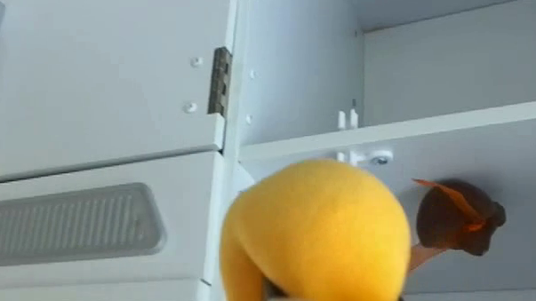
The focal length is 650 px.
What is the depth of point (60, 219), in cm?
39.7
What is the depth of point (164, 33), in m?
0.420
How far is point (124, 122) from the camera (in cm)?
40.4
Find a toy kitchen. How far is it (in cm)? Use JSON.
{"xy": [48, 87], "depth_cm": 45.1}
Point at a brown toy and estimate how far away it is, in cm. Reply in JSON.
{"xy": [459, 211], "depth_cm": 36.3}
